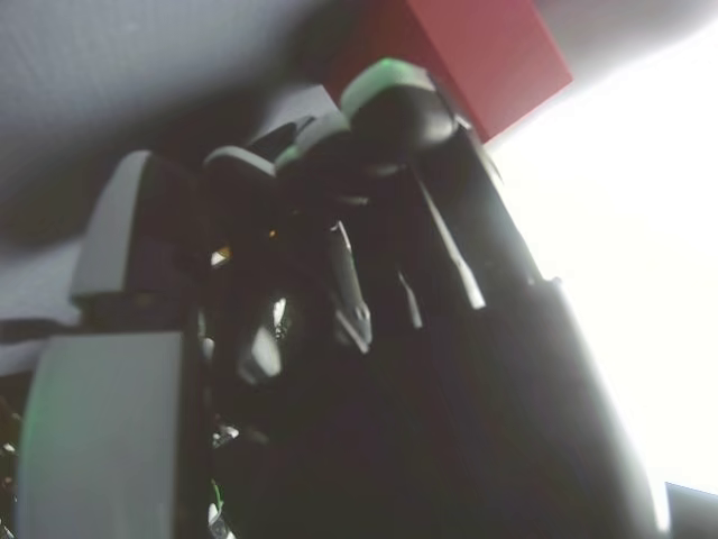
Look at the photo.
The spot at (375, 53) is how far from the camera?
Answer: Around 0.204m.
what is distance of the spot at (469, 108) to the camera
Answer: Around 0.182m.
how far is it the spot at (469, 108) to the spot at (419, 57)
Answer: Around 0.037m.
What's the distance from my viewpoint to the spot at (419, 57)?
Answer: Around 0.186m.
